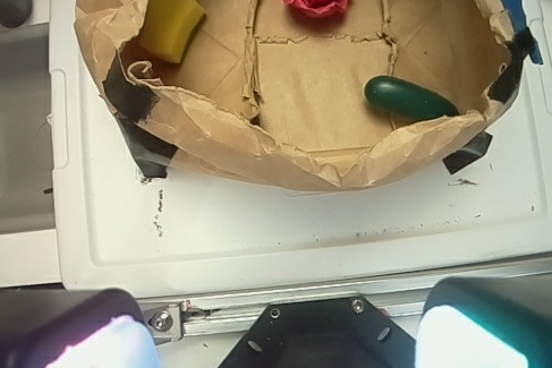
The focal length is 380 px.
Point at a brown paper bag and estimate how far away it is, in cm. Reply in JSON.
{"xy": [262, 104], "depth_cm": 28.7}
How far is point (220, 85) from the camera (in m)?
0.29
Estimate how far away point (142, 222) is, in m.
0.29
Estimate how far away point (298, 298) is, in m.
0.28
